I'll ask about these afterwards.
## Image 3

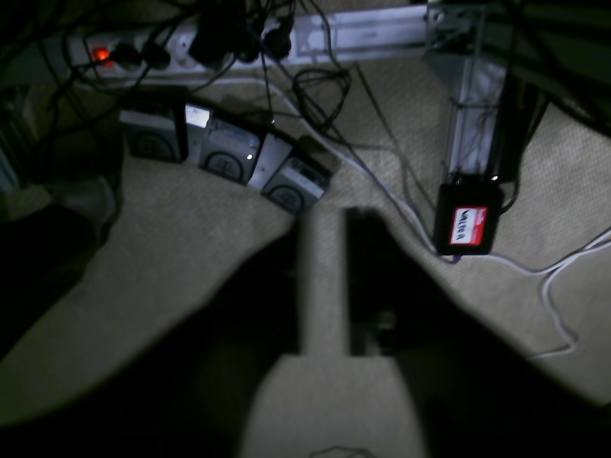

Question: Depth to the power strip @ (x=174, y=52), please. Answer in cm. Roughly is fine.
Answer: 47 centimeters

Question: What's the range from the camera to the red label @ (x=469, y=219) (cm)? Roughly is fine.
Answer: 56 centimeters

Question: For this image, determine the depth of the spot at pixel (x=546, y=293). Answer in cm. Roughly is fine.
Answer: 77 centimeters

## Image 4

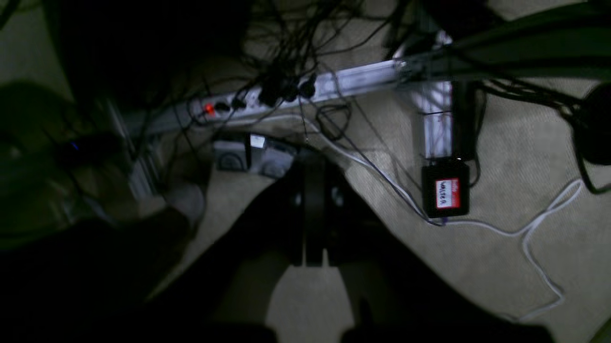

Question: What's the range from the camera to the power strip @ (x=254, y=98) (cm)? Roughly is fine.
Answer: 59 centimeters

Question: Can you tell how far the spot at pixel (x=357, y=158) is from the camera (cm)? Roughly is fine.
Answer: 70 centimeters

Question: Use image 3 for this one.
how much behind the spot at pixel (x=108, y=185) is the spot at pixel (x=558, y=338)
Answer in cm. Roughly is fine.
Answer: 16 centimeters

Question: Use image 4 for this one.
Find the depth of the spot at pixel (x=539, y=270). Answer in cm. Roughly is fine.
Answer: 76 centimeters

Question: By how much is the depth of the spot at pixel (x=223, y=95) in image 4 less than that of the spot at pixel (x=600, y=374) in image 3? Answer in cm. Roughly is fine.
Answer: 28 centimeters

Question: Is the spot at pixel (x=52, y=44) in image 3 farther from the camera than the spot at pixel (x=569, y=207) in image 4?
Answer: nope

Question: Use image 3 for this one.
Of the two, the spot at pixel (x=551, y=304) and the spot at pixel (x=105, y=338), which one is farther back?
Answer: the spot at pixel (x=105, y=338)

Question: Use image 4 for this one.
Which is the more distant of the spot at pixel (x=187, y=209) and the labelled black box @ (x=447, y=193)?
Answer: the spot at pixel (x=187, y=209)

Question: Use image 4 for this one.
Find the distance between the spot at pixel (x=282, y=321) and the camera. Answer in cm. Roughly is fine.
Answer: 90 centimeters

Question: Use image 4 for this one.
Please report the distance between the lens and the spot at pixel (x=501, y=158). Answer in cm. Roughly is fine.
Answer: 69 centimeters

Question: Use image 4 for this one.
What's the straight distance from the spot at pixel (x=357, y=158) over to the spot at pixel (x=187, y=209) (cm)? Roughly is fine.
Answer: 51 centimeters

